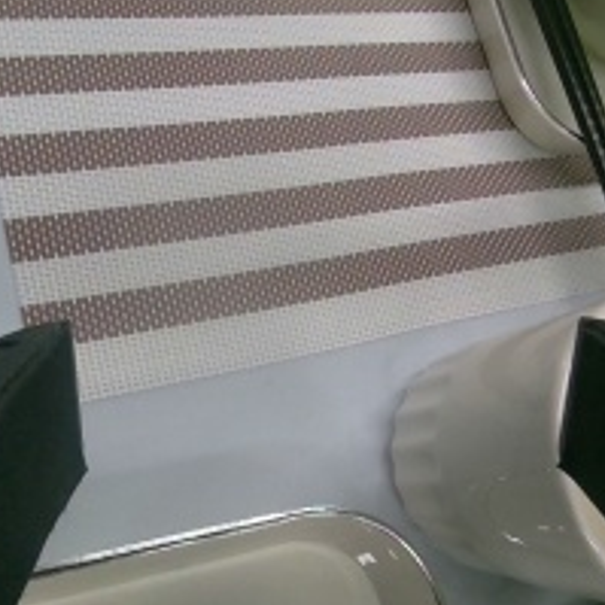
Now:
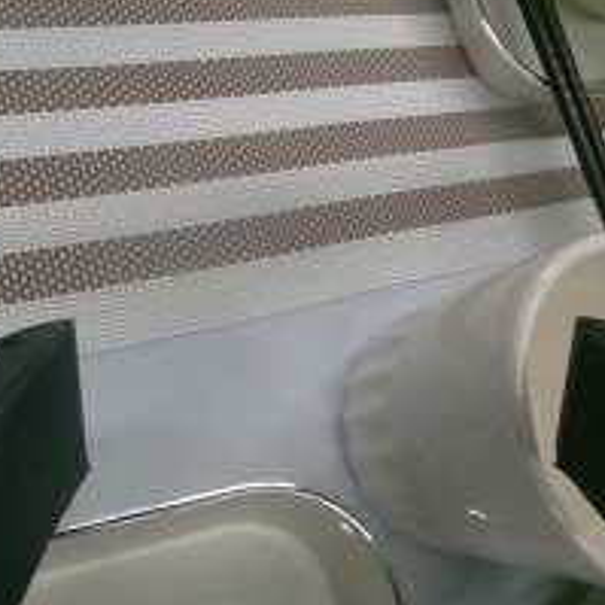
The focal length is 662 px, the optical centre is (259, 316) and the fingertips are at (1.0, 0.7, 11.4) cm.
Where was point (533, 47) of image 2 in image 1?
[569, 105]
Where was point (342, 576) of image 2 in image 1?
[389, 591]
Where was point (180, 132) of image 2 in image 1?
[244, 184]
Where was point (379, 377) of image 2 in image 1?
[426, 413]
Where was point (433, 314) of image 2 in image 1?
[476, 357]
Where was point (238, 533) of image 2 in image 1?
[293, 552]
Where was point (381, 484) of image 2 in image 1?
[426, 509]
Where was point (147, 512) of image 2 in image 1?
[209, 533]
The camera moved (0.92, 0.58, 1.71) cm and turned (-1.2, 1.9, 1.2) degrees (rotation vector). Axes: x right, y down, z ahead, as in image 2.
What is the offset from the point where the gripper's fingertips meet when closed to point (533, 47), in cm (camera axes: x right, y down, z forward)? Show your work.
Same point in image 1: (569, 105)
Lens distortion: small
Without the rotation = (569, 105) rotated by (1.2, -1.9, -1.2) degrees = (540, 87)
Disparity in y = 87 - 47 = 40 px
Pixels from centre = 87 - 316 = -229 px
Depth = (focal length * move down - pixels from centre * move ahead) / disparity = (662 * 0.58 - (-229) * 1.71) / 40 = (383.96 - (-391.59)) / 40 = 775.55 / 40 = 19.4 cm
Right of the camera = (x - centre x) * depth / focal length = (533 - 259) * 19.4 / 662 = 8.0 cm
Down from the camera = (y - centre y) * depth / focal length = (47 - 316) * 19.4 / 662 = -7.9 cm
From the fingertips = (right, down, depth) - fingertips = (8.0, -7.9, 19.4) - (1.0, 0.7, 11.4) = (7.0, -8.6, 8.0) cm
Between the fingers? no
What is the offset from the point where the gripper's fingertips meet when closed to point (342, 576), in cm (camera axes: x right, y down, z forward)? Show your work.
Same point in image 1: (389, 591)
Lens distortion: small
Without the rotation = (389, 591) rotated by (1.2, -1.9, -1.2) degrees = (371, 571)
Disparity in x = 371 - 342 = 29 px
Pixels from centre = 371 - 259 = 112 px
Depth = (focal length * move right - pixels from centre * move ahead) / disparity = (662 * 0.92 - 112 * 1.71) / 29 = (609.04 - 191.52) / 29 = 417.52 / 29 = 14.4 cm
Right of the camera = (x - centre x) * depth / focal length = (342 - 259) * 14.4 / 662 = 1.8 cm
Down from the camera = (y - centre y) * depth / focal length = (576 - 316) * 14.4 / 662 = 5.7 cm
From the fingertips = (right, down, depth) - fingertips = (1.8, 5.7, 14.4) - (1.0, 0.7, 11.4) = (0.8, 5.0, 3.0) cm
Between the fingers? no
